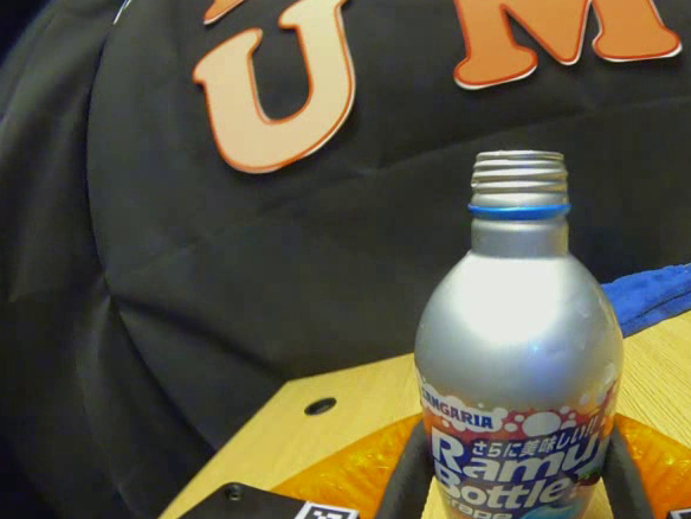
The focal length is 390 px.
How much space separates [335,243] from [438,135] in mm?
220

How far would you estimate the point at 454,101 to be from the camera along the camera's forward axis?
437 millimetres

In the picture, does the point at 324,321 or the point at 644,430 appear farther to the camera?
the point at 324,321

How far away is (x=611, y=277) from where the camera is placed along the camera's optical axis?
0.452m

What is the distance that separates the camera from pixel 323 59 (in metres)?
0.473

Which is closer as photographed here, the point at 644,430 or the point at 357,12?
the point at 644,430

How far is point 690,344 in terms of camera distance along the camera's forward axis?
245 mm

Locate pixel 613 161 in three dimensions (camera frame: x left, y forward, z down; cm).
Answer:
(-34.6, 39.8, -15.8)

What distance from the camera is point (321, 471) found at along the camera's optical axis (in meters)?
0.104

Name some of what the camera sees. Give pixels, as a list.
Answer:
- silver water bottle [517, 361]

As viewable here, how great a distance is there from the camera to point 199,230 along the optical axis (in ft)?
1.989

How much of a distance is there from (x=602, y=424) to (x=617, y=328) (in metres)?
0.034

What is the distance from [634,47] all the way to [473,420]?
1.856ft

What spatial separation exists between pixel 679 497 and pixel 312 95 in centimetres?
56.8

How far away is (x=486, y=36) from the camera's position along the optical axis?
0.395 meters

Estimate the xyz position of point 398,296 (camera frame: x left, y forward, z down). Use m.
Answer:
(-0.077, 0.553, 0.062)

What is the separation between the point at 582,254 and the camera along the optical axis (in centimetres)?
45.1

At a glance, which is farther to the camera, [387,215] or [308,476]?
[387,215]
